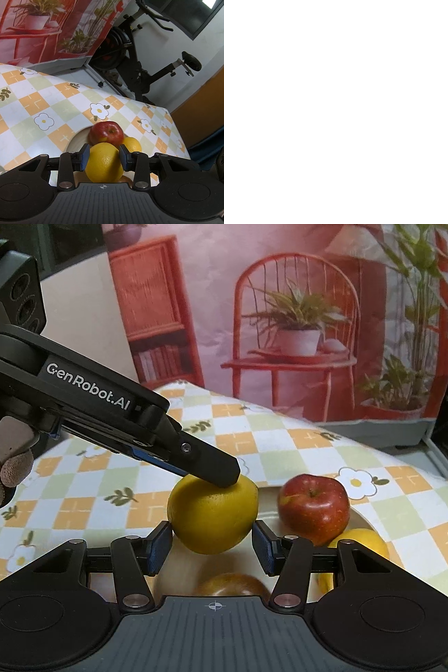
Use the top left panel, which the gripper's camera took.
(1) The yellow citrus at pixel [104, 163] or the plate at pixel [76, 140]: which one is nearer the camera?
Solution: yellow citrus
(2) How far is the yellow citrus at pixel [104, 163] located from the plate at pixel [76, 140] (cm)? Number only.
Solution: 10.8
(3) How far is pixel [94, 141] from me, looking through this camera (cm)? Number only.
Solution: 24.0
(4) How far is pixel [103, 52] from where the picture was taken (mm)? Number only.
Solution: 1214
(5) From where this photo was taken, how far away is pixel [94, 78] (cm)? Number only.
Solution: 132.1
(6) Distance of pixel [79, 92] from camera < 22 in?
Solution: yes
